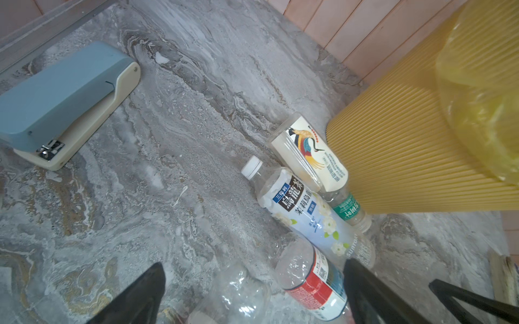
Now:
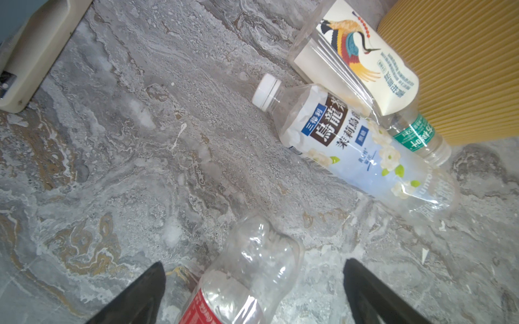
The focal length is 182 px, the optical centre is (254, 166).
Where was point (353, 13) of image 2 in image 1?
[308, 126]
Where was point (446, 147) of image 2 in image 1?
[368, 219]
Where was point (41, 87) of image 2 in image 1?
[79, 151]
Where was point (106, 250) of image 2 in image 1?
[107, 291]
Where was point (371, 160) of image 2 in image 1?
[317, 225]
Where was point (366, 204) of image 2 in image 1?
hidden
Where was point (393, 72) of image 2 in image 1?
[332, 165]
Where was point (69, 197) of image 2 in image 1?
[84, 242]
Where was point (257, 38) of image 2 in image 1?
[244, 127]
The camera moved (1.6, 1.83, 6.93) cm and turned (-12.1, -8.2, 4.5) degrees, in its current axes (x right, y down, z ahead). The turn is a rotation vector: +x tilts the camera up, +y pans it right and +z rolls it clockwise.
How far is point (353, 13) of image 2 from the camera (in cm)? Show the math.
Same point in image 1: (308, 126)
Lens distortion: small, but non-square pixels can throw off triangulation
Depth by eye ≈ 16.9 cm
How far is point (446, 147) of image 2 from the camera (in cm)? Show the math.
Same point in image 1: (368, 219)
Lens distortion: small
With the camera's turn undone = (368, 219) rotated by (12.1, 8.2, -4.5) degrees = (406, 172)
Shift in x = 406 − 446 = -40 px
Pixels from centre = 406 − 254 = 152 px
Depth = (focal length × move right − pixels from centre × move ahead) ÷ shift = (182 × 1.6 − 152 × 6.93) ÷ (-40) = (291.2 − 1053.36) ÷ (-40) = -762.16 ÷ (-40) = 19.1 cm
